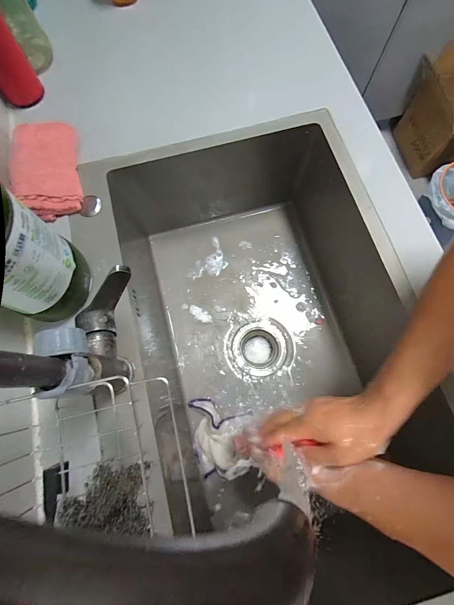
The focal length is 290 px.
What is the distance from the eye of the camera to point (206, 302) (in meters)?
0.620

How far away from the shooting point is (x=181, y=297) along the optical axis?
2.042ft

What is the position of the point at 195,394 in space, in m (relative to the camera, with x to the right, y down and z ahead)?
(-0.062, 0.177, 0.566)

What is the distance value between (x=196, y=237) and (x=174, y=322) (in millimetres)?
198

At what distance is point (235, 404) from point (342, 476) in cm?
24.7

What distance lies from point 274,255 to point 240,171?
188 millimetres

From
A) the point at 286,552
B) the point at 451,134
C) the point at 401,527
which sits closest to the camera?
the point at 286,552

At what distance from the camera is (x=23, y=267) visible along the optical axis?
28.0cm

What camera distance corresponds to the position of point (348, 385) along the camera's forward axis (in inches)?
22.09

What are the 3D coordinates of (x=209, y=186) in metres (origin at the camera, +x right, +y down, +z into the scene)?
(-0.035, -0.228, 0.569)

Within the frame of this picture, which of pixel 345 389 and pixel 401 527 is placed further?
pixel 345 389

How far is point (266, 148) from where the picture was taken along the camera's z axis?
51.0cm

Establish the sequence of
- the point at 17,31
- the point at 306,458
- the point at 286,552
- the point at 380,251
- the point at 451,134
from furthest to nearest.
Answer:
the point at 451,134
the point at 17,31
the point at 380,251
the point at 306,458
the point at 286,552

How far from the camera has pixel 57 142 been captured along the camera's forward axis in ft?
1.451

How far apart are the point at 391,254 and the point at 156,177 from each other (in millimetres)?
401

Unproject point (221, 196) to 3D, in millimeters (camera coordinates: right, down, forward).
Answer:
(-11, -222, 603)

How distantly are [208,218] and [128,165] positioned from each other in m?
0.222

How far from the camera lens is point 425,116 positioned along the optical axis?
3.933 ft

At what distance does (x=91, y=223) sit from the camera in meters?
0.440

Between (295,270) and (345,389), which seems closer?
(345,389)

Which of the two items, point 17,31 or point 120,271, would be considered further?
point 17,31

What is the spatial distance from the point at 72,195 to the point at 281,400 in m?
0.500

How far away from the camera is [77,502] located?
0.244 m
